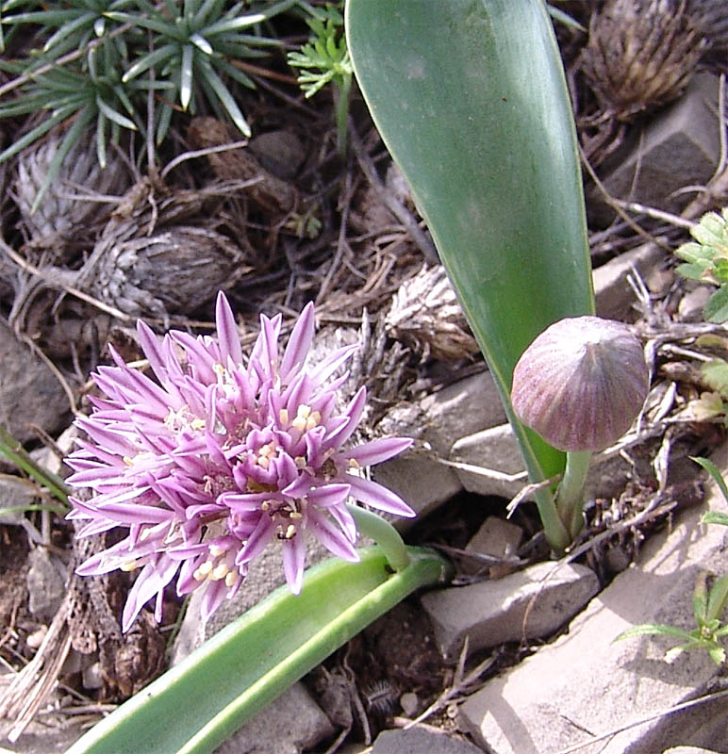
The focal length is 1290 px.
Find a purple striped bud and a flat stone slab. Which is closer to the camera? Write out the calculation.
Purple striped bud: pixel (581, 383), depth ≈ 15.2 cm
Flat stone slab: pixel (508, 606), depth ≈ 18.9 cm
Depths: 15.2 < 18.9
Closer to the camera: purple striped bud
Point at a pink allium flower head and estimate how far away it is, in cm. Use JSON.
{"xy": [221, 460], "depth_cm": 15.6}
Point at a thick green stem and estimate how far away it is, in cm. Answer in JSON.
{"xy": [573, 491], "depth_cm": 18.1}
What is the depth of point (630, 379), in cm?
15.3
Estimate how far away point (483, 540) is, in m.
0.201
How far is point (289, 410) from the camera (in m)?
0.160
